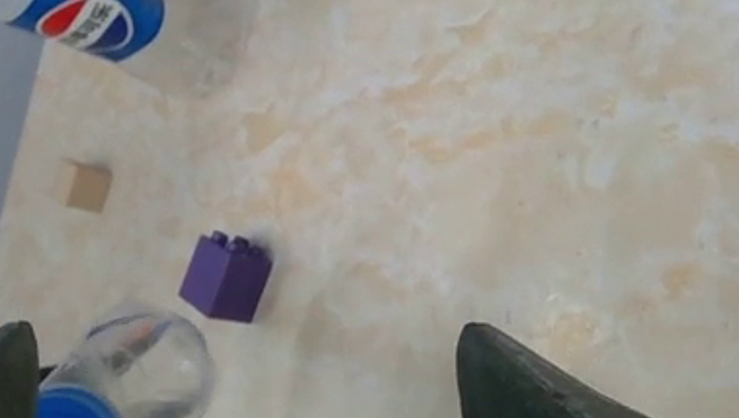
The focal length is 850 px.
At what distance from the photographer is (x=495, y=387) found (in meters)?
0.12

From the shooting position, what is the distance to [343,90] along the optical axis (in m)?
0.46

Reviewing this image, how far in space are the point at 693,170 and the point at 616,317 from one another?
62 mm

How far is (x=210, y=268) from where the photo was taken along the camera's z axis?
0.46m

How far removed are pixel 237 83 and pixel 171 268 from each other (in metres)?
0.13

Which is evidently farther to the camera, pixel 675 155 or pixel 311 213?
pixel 311 213

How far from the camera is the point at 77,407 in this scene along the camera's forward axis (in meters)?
0.19

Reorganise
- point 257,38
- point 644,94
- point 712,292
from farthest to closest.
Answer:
point 257,38 > point 644,94 > point 712,292

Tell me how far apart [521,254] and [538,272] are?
0.038 ft

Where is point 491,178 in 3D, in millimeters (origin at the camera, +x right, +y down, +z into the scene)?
(54, -13, 391)

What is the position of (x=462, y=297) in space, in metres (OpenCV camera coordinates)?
(0.041, 0.040, 0.389)

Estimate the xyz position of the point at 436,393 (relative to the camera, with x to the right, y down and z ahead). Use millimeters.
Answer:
(29, 84, 387)

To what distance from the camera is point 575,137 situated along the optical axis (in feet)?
1.21

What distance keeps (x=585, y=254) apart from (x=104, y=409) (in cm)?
21.9

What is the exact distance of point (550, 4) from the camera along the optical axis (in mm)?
390

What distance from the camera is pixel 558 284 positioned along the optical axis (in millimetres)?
359

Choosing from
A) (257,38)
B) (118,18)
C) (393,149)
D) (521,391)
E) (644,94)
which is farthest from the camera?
(257,38)

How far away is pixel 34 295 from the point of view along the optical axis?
0.65 m

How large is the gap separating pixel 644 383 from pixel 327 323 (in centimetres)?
16.6

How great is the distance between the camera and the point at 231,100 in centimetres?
52.7

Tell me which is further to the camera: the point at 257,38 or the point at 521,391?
the point at 257,38

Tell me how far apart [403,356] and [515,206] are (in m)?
0.09

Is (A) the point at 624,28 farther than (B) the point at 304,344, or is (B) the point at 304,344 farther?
(B) the point at 304,344
